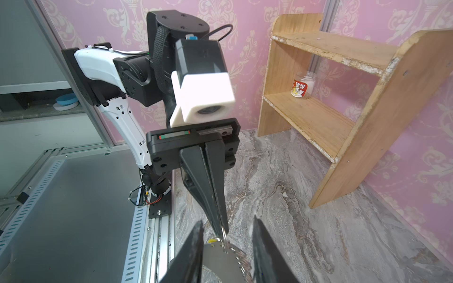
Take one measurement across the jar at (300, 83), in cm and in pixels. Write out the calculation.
Actual span: about 8.3 cm
Edges: (293, 82), (314, 87)
Span in the image = sqrt((314 - 293)^2 + (87 - 82)^2) = 22 px
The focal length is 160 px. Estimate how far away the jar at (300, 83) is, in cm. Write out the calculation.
Depth = focal length * actual span / span in the image = 160 * 8.3 / 22 = 60.4 cm
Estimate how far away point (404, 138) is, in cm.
50.0
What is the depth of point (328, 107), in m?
0.62
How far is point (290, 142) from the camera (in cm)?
79.7
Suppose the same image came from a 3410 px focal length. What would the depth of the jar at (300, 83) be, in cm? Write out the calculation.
Depth = focal length * actual span / span in the image = 3410 * 8.3 / 22 = 1286.5 cm
